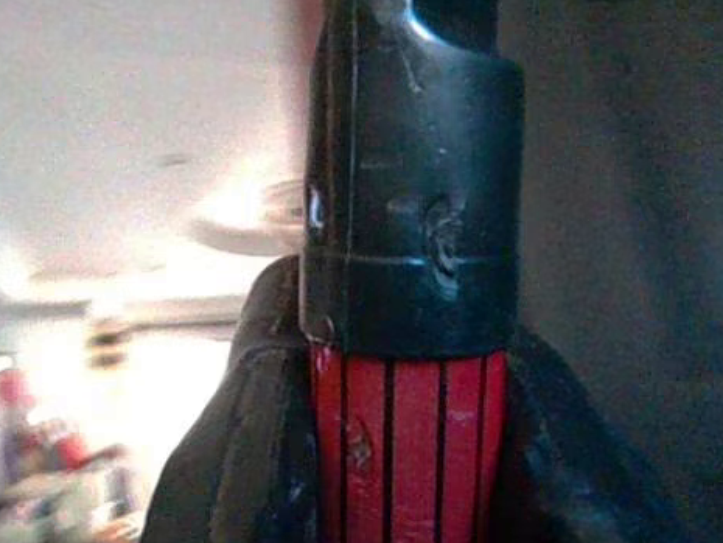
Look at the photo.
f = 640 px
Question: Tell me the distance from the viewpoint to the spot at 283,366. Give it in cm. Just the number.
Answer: 7.0

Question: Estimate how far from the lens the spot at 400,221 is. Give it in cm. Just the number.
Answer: 6.0

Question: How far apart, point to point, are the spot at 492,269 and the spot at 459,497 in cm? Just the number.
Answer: 2.3

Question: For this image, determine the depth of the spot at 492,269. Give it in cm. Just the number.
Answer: 6.3

